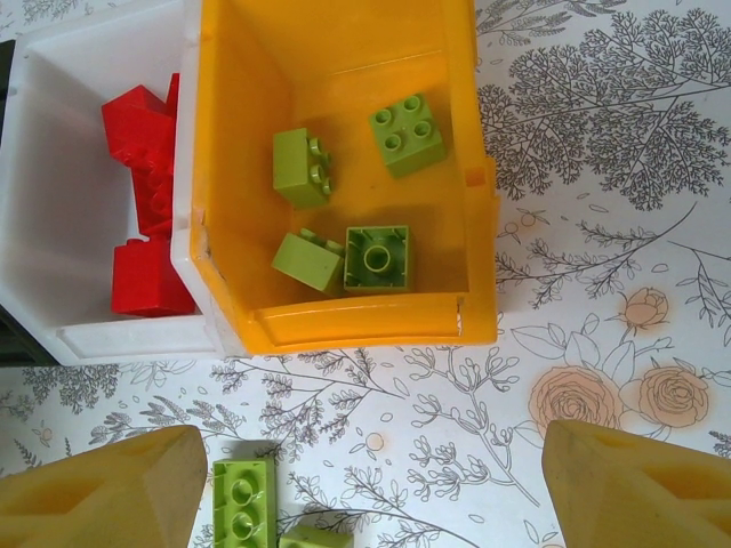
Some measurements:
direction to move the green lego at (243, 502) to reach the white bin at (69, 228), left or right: left
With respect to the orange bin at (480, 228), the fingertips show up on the left side of the frame.
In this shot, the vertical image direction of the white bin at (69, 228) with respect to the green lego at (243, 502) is up.
